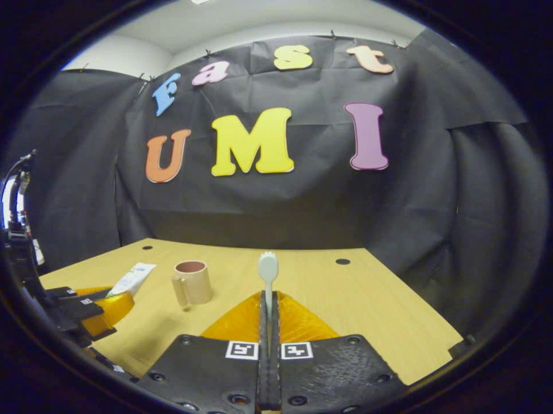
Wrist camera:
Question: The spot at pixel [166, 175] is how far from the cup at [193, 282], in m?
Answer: Just about 0.720 m.

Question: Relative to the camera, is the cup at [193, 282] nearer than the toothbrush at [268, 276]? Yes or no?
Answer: No.

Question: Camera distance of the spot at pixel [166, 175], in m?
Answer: Its depth is about 0.823 m.

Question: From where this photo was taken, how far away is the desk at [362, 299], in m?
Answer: Maybe 0.376 m.

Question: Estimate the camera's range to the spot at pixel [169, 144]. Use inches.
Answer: It's roughly 32.6 in from the lens.

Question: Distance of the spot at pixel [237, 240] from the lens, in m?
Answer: Its depth is about 0.793 m.

